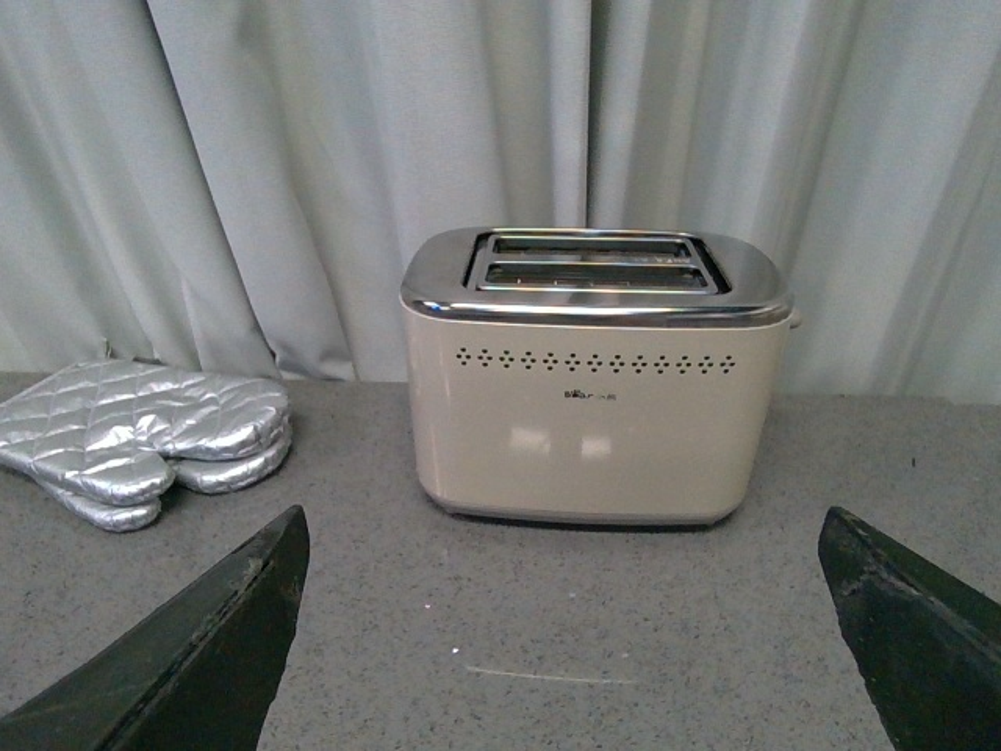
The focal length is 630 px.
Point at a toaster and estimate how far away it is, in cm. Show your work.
Pixel: (591, 366)
Endpoints: (409, 369), (773, 382)
Size in pixels = √((773 − 409)² + (382 − 369)²) = 364 px
Actual size ≈ 23.5 cm
Distance from the camera = focal length × actual size ÷ size in pixels = 630 × 23.5 ÷ 364 = 40.7 cm
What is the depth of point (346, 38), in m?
0.511
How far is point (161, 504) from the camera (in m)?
0.498
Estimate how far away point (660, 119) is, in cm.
54.9
